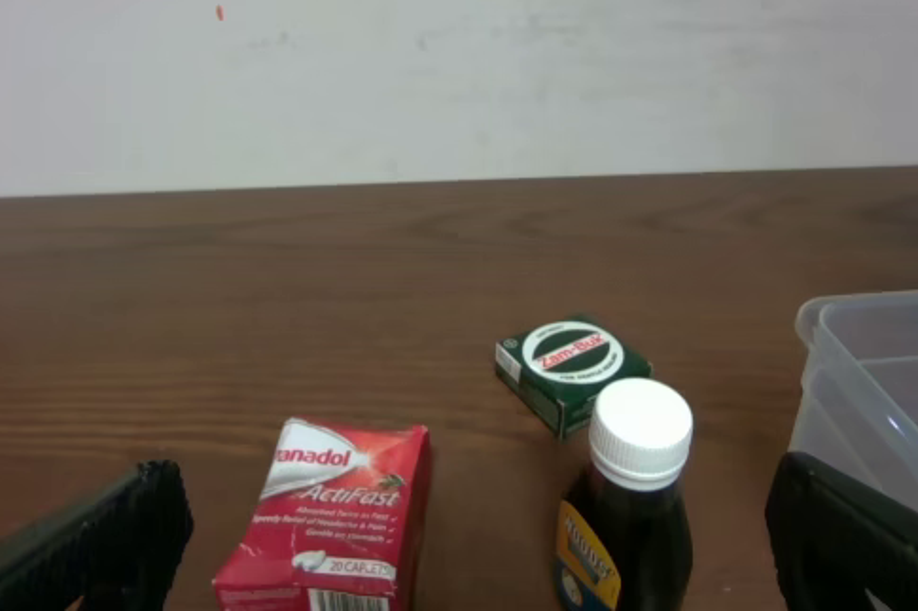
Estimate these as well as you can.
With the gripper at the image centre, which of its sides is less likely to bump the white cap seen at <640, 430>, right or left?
left

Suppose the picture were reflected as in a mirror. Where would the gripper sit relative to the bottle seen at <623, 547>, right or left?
right

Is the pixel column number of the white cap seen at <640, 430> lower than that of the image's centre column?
no

